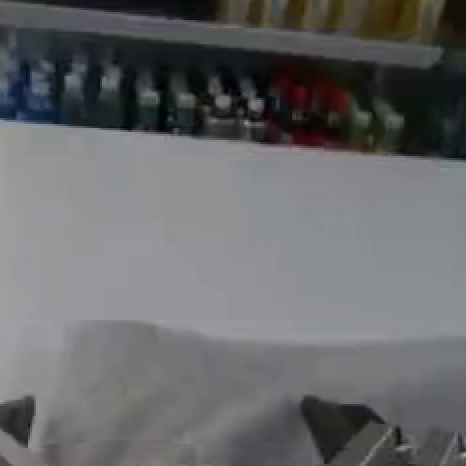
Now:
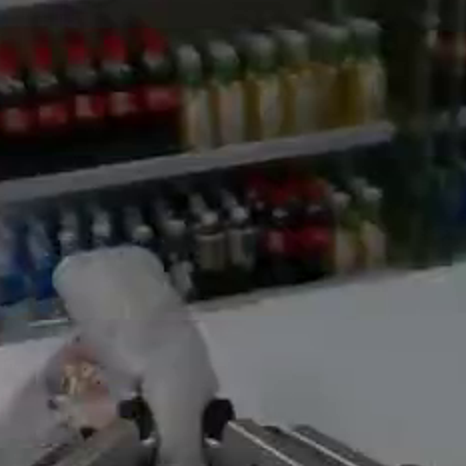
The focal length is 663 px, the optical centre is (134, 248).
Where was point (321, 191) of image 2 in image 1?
[344, 104]
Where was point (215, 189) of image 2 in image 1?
[237, 75]
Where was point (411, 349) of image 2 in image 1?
[430, 222]
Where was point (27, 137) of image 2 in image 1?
out of view
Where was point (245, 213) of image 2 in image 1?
[261, 106]
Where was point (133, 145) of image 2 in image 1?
out of view
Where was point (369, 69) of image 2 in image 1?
out of view
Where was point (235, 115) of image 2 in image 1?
out of view
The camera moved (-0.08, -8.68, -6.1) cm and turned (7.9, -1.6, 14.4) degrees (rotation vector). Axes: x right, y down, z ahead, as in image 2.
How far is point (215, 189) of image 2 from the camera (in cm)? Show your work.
In image 1: (237, 75)
Lens distortion: small
With the camera's turn undone = (237, 75) rotated by (-7.9, 1.6, -14.4) degrees = (219, 147)
Shift in y = 147 − 189 = -42 px
Pixels from centre = 147 − 248 = -101 px
Depth = (focal length × move down − pixels from centre × move ahead) ÷ shift = (663 × (-8.68) − (-101) × (-6.1)) ÷ (-42) = (-5754.84 − 616.1) ÷ (-42) = -6370.94 ÷ (-42) = 151.7 cm
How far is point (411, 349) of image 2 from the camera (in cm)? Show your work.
In image 1: (430, 222)
Lens distortion: small
With the camera's turn undone = (430, 222) rotated by (-7.9, 1.6, -14.4) degrees = (447, 237)
Shift in y = 237 − 349 = -112 px
Pixels from centre = 237 − 248 = -11 px
Depth = (focal length × move down − pixels from centre × move ahead) ÷ shift = (663 × (-8.68) − (-11) × (-6.1)) ÷ (-112) = (-5754.84 − 67.1) ÷ (-112) = -5821.94 ÷ (-112) = 52.0 cm
